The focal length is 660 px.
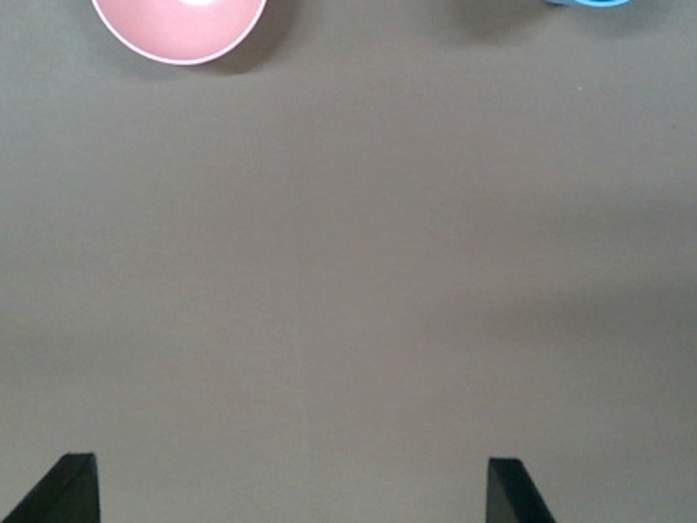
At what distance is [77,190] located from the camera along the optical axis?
1.838 ft

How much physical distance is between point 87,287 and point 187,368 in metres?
0.113

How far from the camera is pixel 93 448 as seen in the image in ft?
2.051

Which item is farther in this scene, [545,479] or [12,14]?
[545,479]

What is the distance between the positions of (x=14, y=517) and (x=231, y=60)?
45.8 cm

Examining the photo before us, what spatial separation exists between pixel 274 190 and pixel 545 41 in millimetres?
250

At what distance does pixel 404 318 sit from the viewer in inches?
22.89

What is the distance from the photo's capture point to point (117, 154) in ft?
1.808

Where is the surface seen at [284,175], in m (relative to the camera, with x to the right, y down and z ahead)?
(-0.054, -0.073, 0.551)

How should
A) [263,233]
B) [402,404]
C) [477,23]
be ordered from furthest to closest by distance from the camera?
[402,404] → [263,233] → [477,23]

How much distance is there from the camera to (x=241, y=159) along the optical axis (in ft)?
1.801

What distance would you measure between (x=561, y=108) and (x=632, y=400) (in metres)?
0.269

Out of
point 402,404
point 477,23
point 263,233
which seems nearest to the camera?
point 477,23

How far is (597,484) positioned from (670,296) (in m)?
0.188

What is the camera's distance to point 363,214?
0.558 meters

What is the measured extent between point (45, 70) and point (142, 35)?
0.105 metres

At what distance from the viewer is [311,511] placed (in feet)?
2.085

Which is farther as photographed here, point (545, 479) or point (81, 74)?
point (545, 479)

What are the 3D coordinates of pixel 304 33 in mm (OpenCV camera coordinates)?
(-35, -183, 521)

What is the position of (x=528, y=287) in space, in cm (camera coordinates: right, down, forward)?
(15.5, 2.2, 57.1)

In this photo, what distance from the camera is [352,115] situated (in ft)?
1.761

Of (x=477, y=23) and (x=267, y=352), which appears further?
(x=267, y=352)

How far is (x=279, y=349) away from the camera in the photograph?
59.3 centimetres
